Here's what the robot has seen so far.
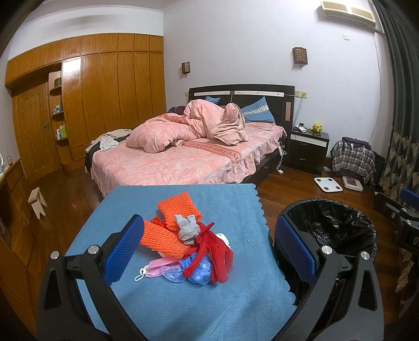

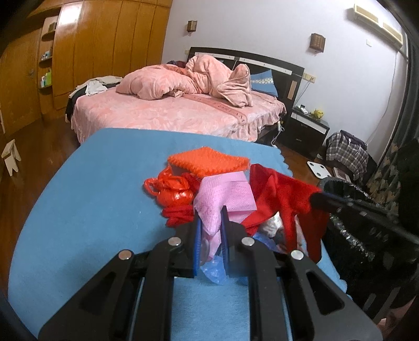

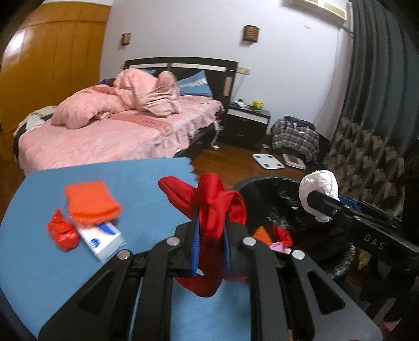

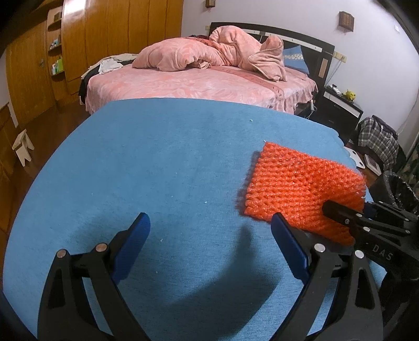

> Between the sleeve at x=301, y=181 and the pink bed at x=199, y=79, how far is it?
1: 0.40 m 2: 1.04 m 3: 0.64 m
3
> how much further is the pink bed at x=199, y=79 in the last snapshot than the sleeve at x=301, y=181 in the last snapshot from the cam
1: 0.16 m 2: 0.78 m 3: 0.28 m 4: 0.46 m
4
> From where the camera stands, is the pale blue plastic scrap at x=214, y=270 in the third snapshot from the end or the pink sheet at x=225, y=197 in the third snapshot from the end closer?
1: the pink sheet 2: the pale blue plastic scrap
1
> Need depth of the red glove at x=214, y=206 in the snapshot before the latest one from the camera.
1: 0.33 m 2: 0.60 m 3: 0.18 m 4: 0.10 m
4
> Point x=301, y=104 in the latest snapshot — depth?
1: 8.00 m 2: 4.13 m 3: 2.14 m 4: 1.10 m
4
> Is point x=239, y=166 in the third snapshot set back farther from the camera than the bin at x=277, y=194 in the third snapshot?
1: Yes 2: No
1
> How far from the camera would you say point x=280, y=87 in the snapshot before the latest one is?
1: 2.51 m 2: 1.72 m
2
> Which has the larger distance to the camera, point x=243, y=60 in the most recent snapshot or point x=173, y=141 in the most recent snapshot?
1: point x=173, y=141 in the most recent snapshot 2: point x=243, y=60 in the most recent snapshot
2
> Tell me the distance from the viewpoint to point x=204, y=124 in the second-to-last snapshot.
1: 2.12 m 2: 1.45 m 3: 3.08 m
2
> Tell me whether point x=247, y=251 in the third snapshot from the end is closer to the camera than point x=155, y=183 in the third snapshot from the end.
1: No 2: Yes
2
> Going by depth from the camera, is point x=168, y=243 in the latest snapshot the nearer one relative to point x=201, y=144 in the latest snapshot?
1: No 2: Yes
2
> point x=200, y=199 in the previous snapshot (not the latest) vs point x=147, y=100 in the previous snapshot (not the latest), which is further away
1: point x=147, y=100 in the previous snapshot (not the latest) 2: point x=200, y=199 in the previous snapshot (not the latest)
1
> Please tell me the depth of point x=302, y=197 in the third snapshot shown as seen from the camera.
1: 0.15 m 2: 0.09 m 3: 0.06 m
1
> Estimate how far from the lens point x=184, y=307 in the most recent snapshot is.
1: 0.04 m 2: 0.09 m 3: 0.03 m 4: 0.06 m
2
